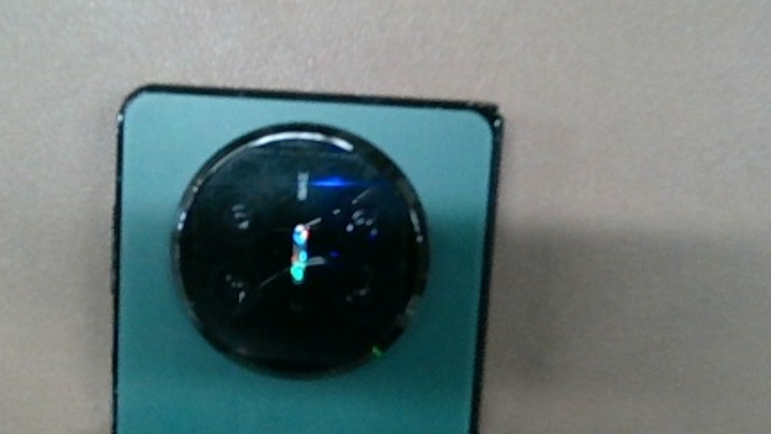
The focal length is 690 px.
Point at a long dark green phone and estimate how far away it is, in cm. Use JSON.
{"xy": [302, 372], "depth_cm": 12.9}
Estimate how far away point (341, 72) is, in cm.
13.7
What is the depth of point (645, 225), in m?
0.140
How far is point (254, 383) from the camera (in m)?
0.133
